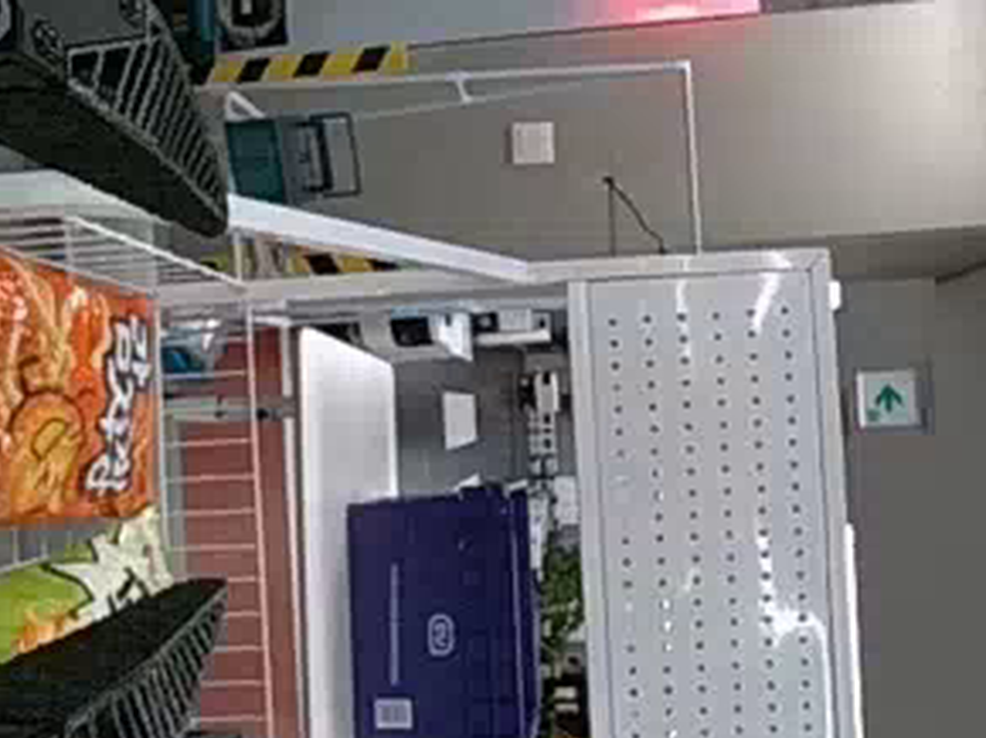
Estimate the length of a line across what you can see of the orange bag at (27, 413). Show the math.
Actual size ≈ 12.2 cm
Edge pixels: (27, 263), (27, 525)
Apparent size = 525 − 263 = 262 px
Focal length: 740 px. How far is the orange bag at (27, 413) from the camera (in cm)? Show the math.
Distance = focal length × actual size / apparent size = 740 × 12.2 / 262 = 34.5 cm
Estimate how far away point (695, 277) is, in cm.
51.0
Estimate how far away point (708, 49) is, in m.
2.165
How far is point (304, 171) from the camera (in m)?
1.930
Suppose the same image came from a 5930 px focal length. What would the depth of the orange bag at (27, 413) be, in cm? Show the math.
Distance = focal length × actual size / apparent size = 5930 × 12.2 / 262 = 276.1 cm
